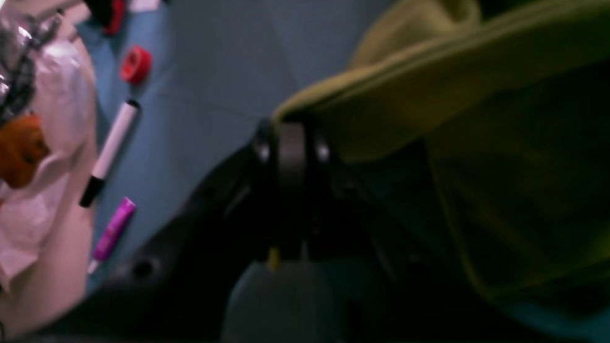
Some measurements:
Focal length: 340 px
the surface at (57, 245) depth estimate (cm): 44.1
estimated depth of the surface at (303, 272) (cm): 20.9
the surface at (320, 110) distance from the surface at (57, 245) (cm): 48.7
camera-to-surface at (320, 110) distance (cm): 11.8
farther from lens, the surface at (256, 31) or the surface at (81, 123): surface at (81, 123)
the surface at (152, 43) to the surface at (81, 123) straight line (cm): 14.9
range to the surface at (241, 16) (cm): 31.2
